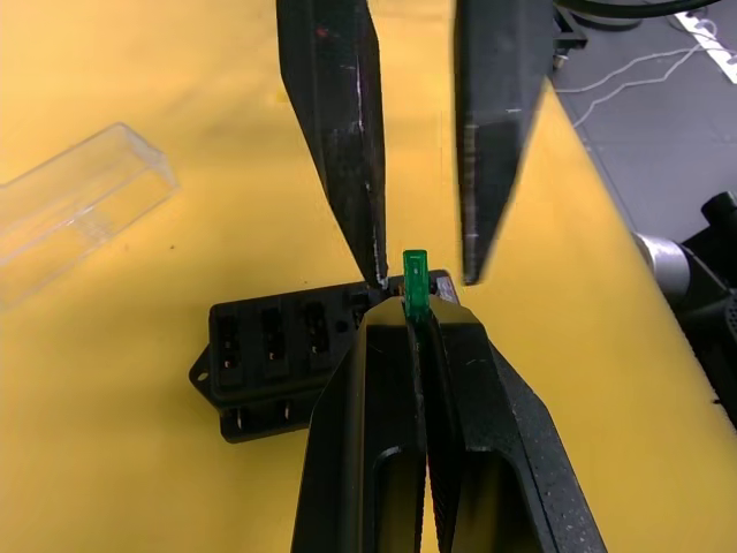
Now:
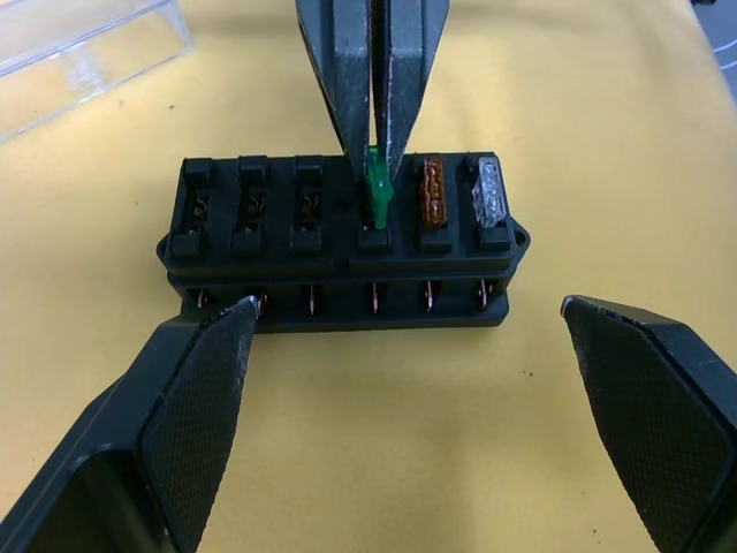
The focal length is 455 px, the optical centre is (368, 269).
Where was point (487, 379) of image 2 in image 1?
hidden
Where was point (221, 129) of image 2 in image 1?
[218, 261]
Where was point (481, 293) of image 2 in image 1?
hidden
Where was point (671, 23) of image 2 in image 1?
[552, 129]
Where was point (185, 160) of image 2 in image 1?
[215, 306]
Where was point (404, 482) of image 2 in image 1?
hidden
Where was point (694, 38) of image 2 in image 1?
[570, 140]
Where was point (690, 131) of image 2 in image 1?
[579, 216]
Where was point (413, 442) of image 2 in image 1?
hidden
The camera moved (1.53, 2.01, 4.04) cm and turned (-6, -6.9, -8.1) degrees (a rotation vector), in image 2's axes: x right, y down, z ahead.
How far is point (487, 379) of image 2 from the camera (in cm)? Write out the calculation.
Same point in image 1: hidden, so can't triangulate
Depth by eye ≈ 12.7 cm
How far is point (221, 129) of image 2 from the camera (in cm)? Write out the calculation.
Same point in image 1: (218, 261)
Lens distortion: small
With the camera's turn undone = (218, 261) rotated by (6, 6.9, 8.1) degrees = (281, 197)
Parallax in y = 197 − 129 = 68 px
Pixels from centre = 197 − 269 = -72 px
Depth = (focal length × move down − pixels from centre × move ahead) ÷ parallax = (455 × 2.01 − (-72) × 4.04) ÷ 68 = (914.55 − (-290.88)) ÷ 68 = 1205.43 ÷ 68 = 17.7 cm
